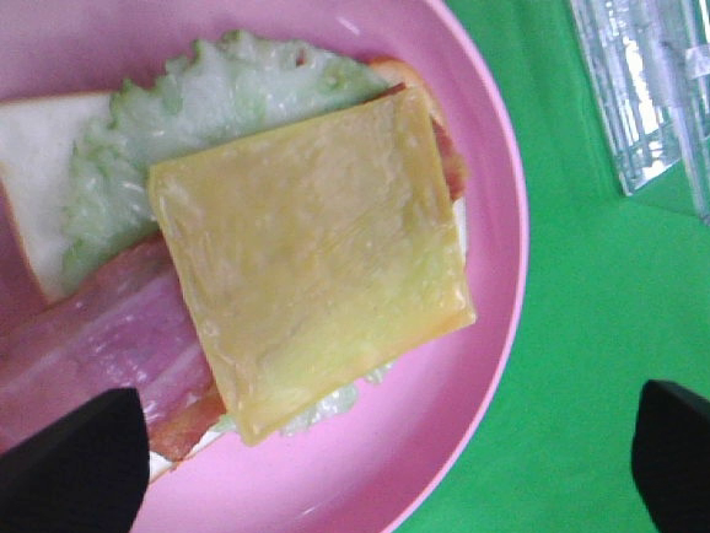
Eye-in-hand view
With a tolerance of 2 inches, is the gripper pointed at the yellow cheese square at x=313, y=258?
(A) Yes
(B) No

(A) Yes

With a tolerance of 2 inches, is the gripper pointed at the white bread slice at x=31, y=161?
(A) No
(B) Yes

(A) No

With a tolerance of 2 inches, is the gripper pointed at the bacon strip at x=112, y=338?
(A) Yes
(B) No

(B) No

